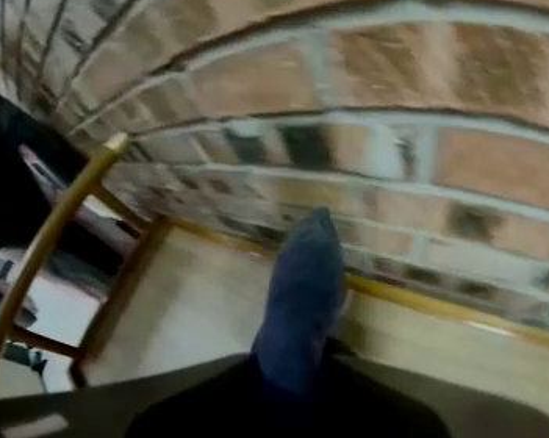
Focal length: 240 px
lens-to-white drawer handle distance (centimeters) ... no white drawer handle in this image
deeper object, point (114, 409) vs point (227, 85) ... point (227, 85)
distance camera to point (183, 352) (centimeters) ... 22.1
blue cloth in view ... yep
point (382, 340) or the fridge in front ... not in this picture
